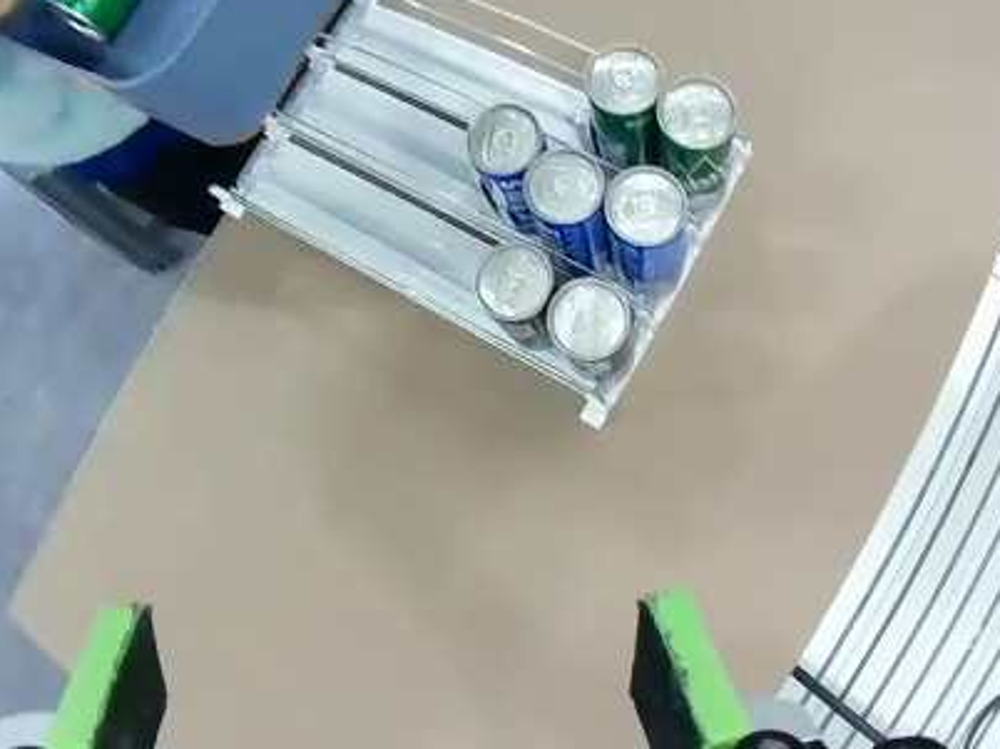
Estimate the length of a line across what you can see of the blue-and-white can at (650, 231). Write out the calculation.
Real span ~ 4.7 cm
Opposite edges: (610, 231), (685, 231)
Span in the image = 685 - 610 = 75 px
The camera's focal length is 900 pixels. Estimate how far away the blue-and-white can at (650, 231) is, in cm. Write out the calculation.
Distance = focal length * real span / span in the image = 900 * 4.7 / 75 = 56.4 cm
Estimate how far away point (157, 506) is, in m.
0.751
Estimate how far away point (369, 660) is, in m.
0.676
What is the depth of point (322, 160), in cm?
76.3
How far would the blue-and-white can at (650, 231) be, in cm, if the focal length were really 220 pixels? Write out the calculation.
Distance = focal length * real span / span in the image = 220 * 4.7 / 75 = 13.8 cm
